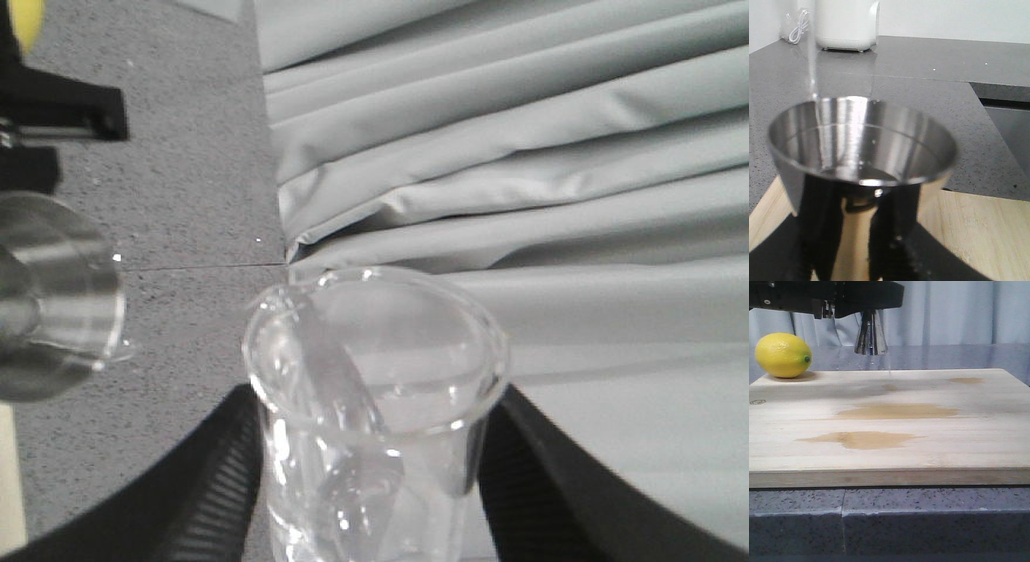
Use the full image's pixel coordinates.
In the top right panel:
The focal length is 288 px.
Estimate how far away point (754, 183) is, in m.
0.34
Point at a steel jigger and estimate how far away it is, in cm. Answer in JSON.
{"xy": [861, 146], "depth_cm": 9.3}
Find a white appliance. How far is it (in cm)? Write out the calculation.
Pixel: (847, 23)
Edges: (815, 26), (877, 26)
Size in pixels = 877 - 815 = 62 px
Real size ~ 20.1 cm
Depth = focal length * real size / size in pixels = 288 * 20.1 / 62 = 93.4 cm
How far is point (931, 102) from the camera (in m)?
0.59
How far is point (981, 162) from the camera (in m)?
0.40
